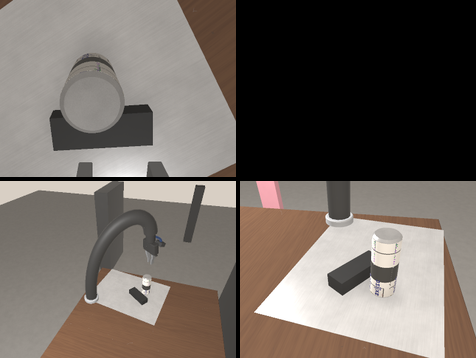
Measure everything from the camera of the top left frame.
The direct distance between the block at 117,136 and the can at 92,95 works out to 5.3 in.
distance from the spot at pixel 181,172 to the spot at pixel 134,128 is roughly 4.6 in
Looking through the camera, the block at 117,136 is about 12.7 in away.
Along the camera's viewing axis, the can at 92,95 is 7.9 in out.
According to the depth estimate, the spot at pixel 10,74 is 12.7 in from the camera.
